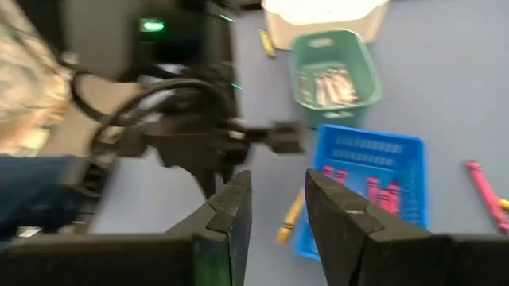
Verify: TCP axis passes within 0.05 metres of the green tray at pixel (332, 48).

nope

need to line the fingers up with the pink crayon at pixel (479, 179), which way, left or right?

right

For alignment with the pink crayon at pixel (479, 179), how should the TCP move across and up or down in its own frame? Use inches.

right: 9.8 inches, down: 3.4 inches

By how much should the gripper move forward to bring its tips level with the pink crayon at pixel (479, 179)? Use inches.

approx. 6.4 inches

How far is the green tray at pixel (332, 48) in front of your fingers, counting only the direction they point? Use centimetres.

approx. 34.6 centimetres

